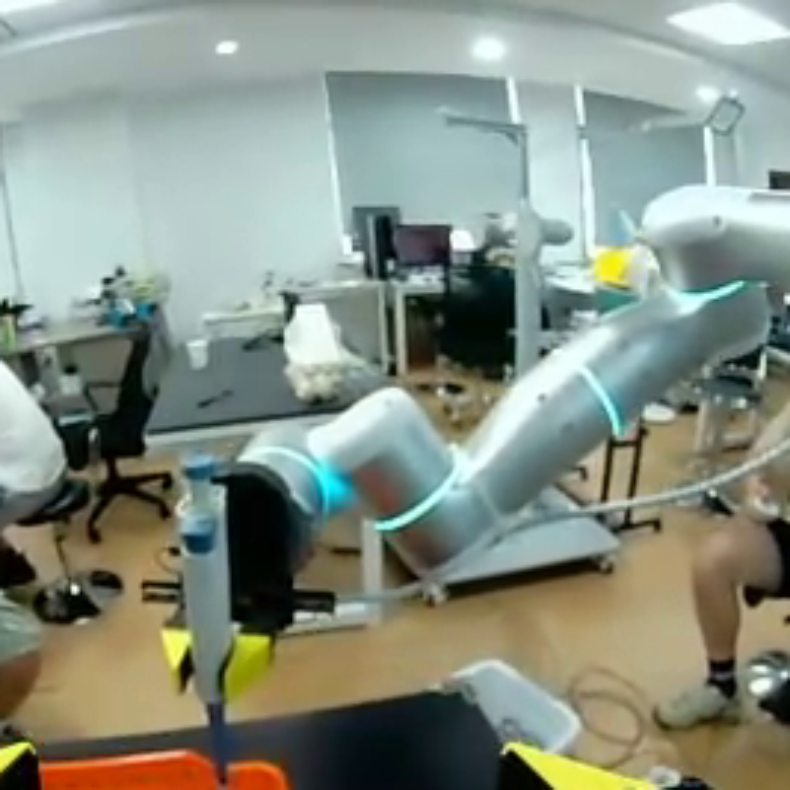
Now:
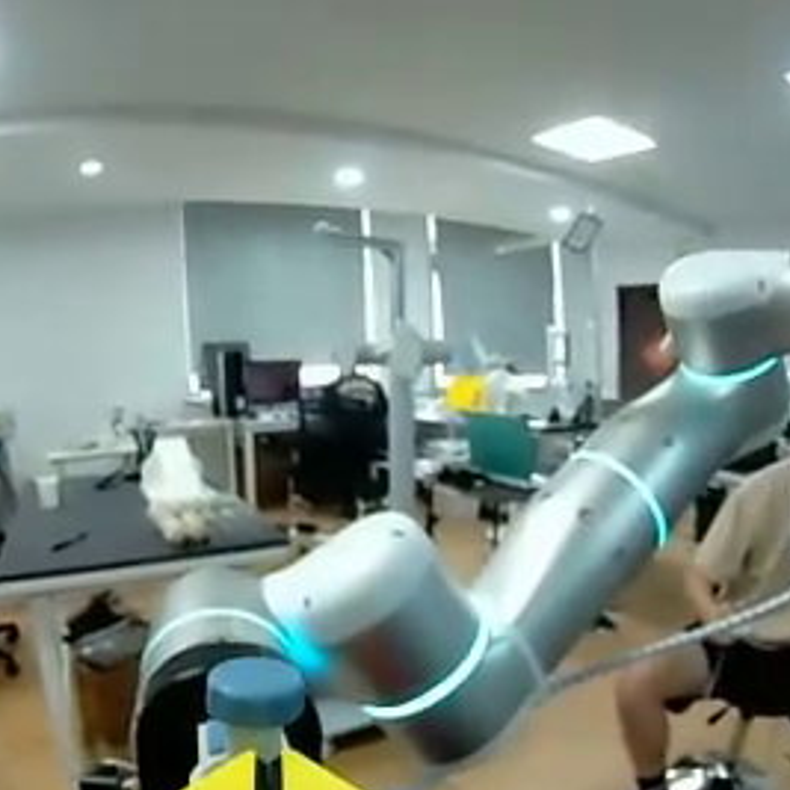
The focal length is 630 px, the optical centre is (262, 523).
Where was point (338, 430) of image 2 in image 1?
[485, 295]
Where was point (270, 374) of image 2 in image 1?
[422, 237]
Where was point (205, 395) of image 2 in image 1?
[358, 256]
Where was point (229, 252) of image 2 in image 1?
[378, 118]
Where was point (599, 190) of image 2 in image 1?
[742, 74]
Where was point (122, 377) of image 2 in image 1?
[276, 238]
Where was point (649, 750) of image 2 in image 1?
[719, 632]
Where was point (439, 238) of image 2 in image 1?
[586, 110]
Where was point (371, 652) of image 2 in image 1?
[367, 482]
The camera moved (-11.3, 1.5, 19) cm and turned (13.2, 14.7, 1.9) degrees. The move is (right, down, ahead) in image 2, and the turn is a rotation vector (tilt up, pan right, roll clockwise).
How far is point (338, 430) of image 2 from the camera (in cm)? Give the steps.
Match in image 1: (485, 295)
Lens distortion: too large to triangulate
Estimated depth ≈ 405.9 cm
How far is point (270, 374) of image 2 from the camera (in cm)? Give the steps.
Match in image 1: (422, 237)
Lens distortion: too large to triangulate
Estimated depth ≈ 503.9 cm
